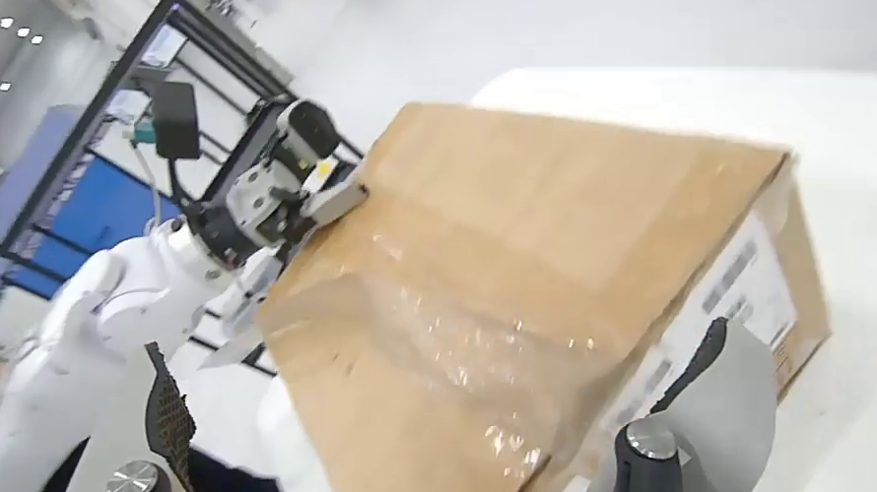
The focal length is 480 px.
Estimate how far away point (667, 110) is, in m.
0.415
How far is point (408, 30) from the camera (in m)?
2.855
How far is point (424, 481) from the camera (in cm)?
22.7
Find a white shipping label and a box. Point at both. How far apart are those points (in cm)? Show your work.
White shipping label: at (744, 284), depth ≈ 19.5 cm
Box: at (524, 277), depth ≈ 23.7 cm
Difference across the image ≈ 8.8 cm
Depth difference = 23.7 − 19.5 = 4.2 cm
Distance = √(difference across the image² + depth difference²) = √(8.8² + 4.2²) = 9.8 cm
